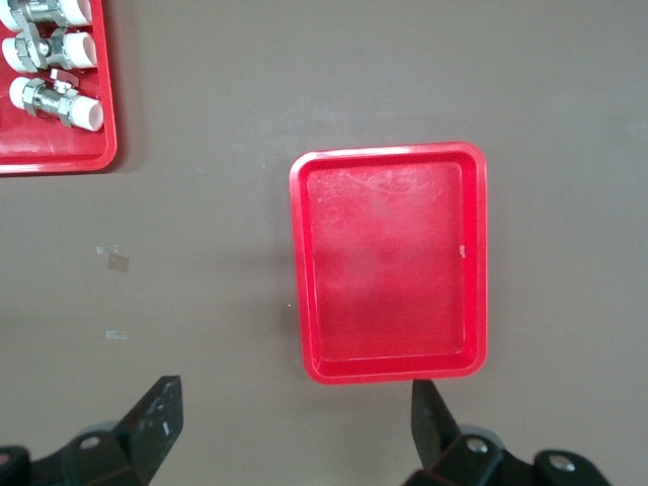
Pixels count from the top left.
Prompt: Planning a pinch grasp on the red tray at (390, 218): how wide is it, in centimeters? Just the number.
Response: 26.3

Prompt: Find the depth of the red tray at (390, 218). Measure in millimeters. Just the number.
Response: 559

